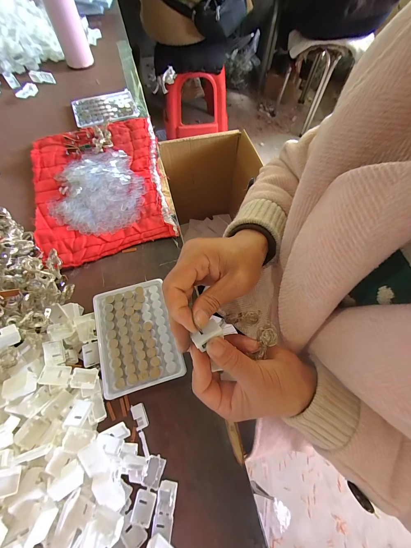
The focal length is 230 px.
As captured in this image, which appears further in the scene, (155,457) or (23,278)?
(23,278)

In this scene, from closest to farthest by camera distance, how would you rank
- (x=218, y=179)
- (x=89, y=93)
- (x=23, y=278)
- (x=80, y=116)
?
1. (x=23, y=278)
2. (x=80, y=116)
3. (x=89, y=93)
4. (x=218, y=179)

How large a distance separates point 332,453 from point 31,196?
1.814 ft

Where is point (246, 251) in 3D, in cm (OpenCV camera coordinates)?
(3.9, -2.1, 22.1)

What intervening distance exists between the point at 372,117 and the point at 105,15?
0.991 metres

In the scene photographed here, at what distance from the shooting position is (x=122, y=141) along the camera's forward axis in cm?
47.0

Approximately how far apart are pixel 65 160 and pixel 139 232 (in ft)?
0.731

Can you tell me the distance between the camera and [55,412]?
0.804 feet

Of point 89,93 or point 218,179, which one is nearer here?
point 89,93

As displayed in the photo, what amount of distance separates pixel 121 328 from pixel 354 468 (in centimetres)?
28.2

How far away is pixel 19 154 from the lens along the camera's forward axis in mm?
448

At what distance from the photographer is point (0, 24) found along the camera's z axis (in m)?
0.585

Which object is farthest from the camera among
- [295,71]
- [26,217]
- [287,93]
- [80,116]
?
[287,93]

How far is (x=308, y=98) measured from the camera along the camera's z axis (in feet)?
5.688

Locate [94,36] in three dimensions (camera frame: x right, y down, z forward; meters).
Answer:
(-0.312, -0.669, 0.658)

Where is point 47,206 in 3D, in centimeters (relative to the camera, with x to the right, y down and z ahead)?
(-26.6, -11.3, 39.5)

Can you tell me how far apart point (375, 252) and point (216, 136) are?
804mm

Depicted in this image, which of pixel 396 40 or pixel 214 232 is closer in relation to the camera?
pixel 396 40

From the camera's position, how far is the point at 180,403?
283 millimetres

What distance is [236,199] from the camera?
1.157 m

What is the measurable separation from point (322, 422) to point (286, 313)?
10.2cm

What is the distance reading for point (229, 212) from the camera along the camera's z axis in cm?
120.5

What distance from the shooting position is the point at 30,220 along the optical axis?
0.386 meters
